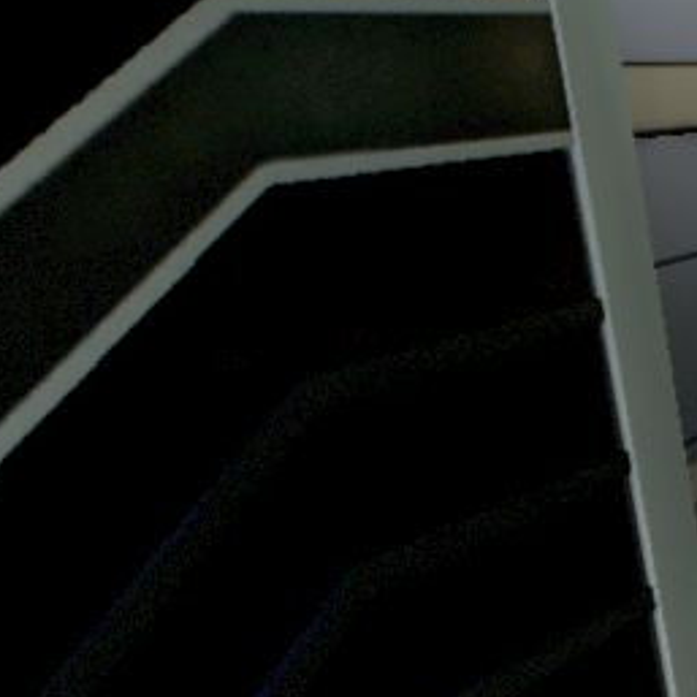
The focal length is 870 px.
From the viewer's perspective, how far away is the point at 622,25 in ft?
7.19

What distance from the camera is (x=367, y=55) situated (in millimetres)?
653

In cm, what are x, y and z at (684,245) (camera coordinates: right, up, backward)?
(93, 28, -230)

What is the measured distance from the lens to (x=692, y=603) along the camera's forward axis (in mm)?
807

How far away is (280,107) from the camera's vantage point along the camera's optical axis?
0.62m

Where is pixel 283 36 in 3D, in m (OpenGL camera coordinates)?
(-0.04, 0.21, -0.62)

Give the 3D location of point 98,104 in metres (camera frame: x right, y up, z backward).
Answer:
(-0.14, 0.14, -0.55)

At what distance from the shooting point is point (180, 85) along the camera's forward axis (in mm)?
581

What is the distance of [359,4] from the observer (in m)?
0.65

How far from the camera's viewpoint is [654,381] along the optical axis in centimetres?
79

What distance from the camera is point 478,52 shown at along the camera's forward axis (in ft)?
2.32

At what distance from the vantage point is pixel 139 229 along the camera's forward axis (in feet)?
1.84
